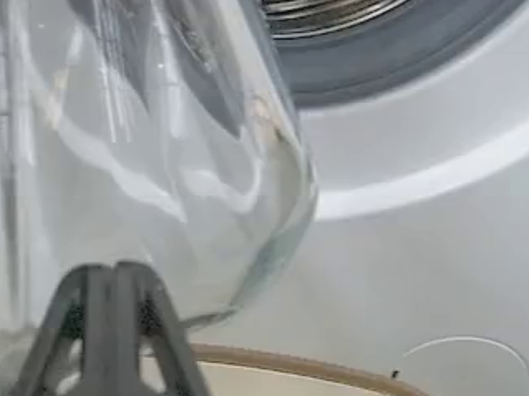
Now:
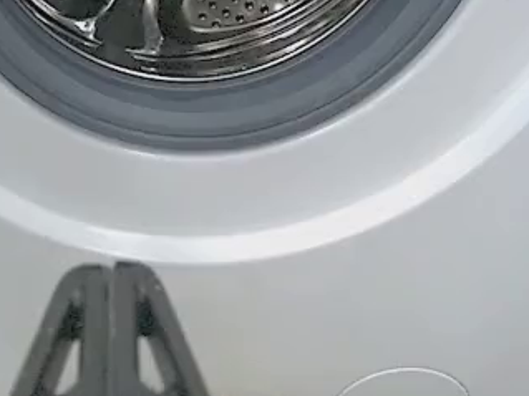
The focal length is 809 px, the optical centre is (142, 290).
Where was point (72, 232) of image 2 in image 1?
[144, 182]
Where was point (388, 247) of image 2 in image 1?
[460, 214]
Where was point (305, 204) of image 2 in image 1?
[379, 166]
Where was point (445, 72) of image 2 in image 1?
out of view
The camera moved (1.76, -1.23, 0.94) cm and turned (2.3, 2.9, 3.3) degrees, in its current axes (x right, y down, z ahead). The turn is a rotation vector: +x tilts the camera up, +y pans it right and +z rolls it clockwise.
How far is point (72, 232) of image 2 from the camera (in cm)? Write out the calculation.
In image 1: (144, 182)
Lens distortion: small
With the camera's turn undone = (144, 182) rotated by (-2.3, -2.9, -3.3) degrees = (98, 216)
Parallax in x = 98 - 72 = 26 px
Pixels from centre = 98 - 142 = -44 px
Depth = (focal length * move right - pixels from centre * move ahead) / parallax = (809 * 1.76 - (-44) * 0.94) / 26 = (1423.84 - (-41.36)) / 26 = 1465.2 / 26 = 56.4 cm
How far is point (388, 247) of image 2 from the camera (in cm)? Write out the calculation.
In image 1: (460, 214)
Lens distortion: small
With the camera's turn undone = (460, 214) rotated by (-2.3, -2.9, -3.3) degrees = (409, 231)
Parallax in x = 409 - 388 = 21 px
Pixels from centre = 409 - 142 = 267 px
Depth = (focal length * move right - pixels from centre * move ahead) / parallax = (809 * 1.76 - 267 * 0.94) / 21 = (1423.84 - 250.98) / 21 = 1172.86 / 21 = 55.9 cm
